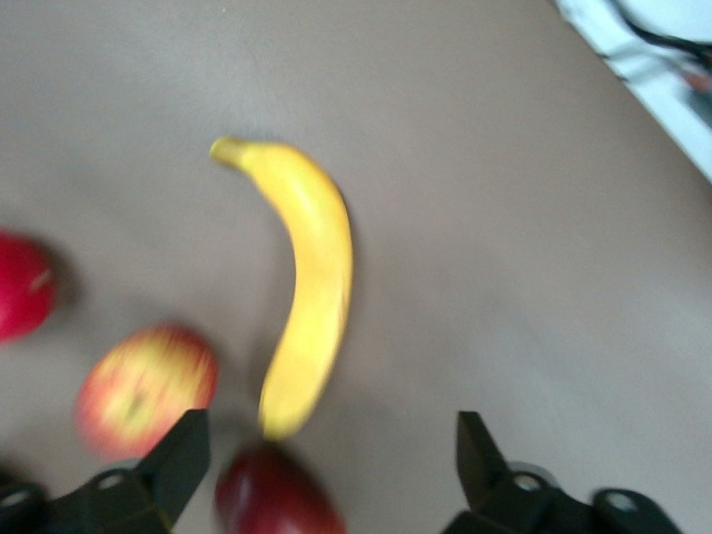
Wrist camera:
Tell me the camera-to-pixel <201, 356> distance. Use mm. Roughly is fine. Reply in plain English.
It's 265 millimetres away.
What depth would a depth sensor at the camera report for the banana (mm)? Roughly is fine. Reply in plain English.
It's 253 millimetres away.
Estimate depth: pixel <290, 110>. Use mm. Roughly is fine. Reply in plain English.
269 millimetres or so.
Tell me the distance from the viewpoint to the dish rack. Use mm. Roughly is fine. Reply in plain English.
This photo doesn't show any dish rack.
